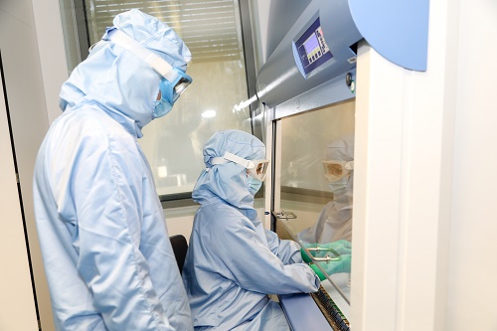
Prompt: Estimate the distance between the camera and the point at <427, 228>. Use cm. Tell me briefly.
Response: 82.3 cm or so.

Prompt: Need the closer of the clear safety goggles near <154, 64> and the suit sleeve near <113, 235> to the camera. Tell me briefly.
Response: the suit sleeve

Prompt: Work out how far the person in blue protective suit near <111, 186> is from the camera's viewpoint. Use cm. Tell me briefly.
Response: That's 101.3 cm.

Prompt: Need the farther of the point at <247, 259> and the point at <124, 258> from the camera. Tell me briefly.
Response: The point at <247, 259> is further away.

Prompt: Report the depth value at the protective hood near <124, 72>. Use cm. Tell me briefly.
Response: 111.2 cm.

